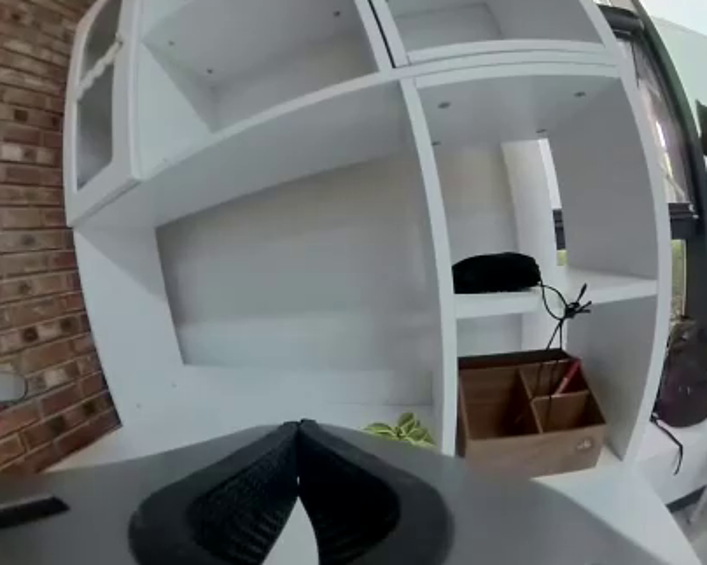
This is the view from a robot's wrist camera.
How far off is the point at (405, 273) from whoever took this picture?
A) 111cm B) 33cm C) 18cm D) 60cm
D)
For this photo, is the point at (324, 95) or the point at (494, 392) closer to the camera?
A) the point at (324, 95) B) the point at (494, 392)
A)
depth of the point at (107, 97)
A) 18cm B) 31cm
B)
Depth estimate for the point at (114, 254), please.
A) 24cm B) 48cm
B)
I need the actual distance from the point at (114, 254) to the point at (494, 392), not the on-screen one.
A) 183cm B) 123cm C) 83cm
C)
